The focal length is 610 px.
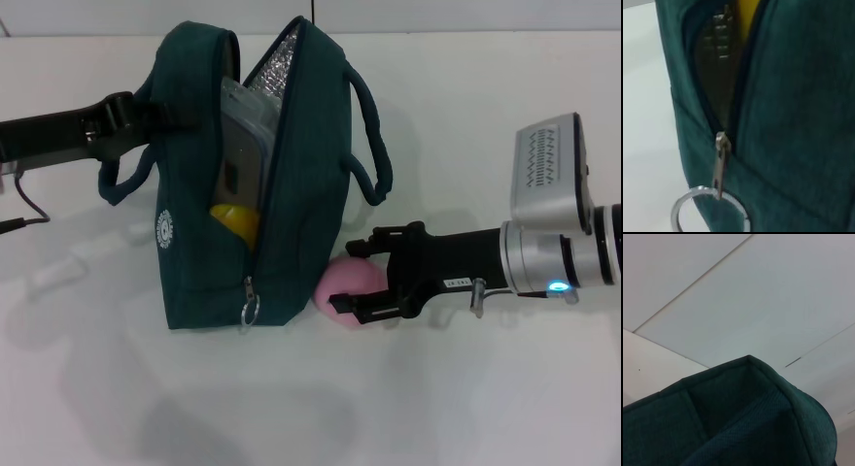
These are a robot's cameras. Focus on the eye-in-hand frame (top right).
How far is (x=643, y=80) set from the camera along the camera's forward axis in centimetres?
51.8

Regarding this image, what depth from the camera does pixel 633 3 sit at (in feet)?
4.744

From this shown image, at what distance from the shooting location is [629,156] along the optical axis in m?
0.425

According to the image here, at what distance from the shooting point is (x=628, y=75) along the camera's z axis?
20.94 inches

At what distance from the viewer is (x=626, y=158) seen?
0.424m

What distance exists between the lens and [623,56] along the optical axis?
56.7cm

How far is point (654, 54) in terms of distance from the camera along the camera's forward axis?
0.561 meters

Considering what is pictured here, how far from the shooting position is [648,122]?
0.459 meters

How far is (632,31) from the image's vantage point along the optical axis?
2.031ft
